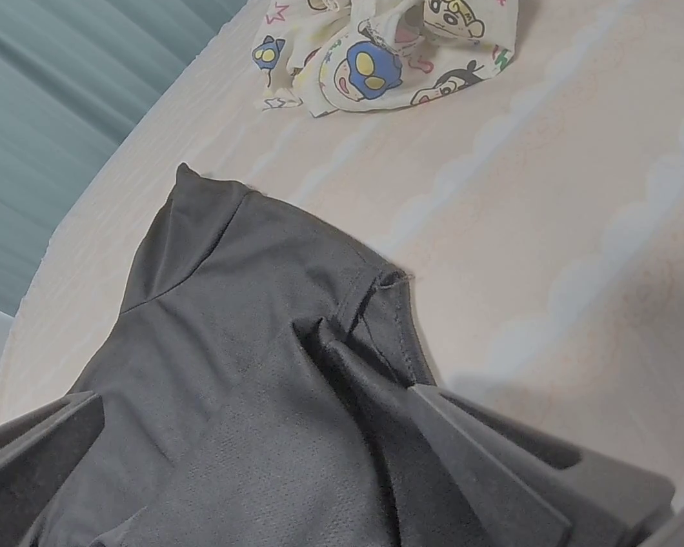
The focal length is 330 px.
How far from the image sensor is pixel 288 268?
18.9 cm

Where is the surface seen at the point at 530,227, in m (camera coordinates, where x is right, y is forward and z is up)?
(0.077, 0.133, 0.017)

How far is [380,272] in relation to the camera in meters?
0.151

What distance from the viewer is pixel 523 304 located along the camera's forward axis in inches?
4.84

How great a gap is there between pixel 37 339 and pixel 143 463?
558 mm

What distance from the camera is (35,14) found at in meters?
0.711

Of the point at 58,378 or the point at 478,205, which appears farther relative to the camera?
the point at 58,378

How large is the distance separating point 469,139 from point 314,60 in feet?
0.461

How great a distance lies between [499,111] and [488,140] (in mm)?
21

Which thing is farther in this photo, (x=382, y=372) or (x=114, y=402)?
(x=114, y=402)

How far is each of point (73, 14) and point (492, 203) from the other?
1.629 meters

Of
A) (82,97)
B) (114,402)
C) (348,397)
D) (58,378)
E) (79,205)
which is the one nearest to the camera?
(348,397)

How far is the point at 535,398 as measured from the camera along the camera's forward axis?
10.6cm

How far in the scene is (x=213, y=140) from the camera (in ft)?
1.213

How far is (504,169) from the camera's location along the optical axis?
149mm

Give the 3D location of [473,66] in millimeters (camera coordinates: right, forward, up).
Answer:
(87, 181, 120)

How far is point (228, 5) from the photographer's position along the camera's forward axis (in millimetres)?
1098

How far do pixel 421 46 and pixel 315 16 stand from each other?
102 mm

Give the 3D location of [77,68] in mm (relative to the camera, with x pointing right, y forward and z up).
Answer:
(-1082, 952, 874)

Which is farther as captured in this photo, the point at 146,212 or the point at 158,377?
the point at 146,212

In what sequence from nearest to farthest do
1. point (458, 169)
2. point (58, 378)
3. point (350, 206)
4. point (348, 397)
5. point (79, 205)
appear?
point (348, 397)
point (458, 169)
point (350, 206)
point (58, 378)
point (79, 205)

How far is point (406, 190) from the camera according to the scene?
6.89 inches
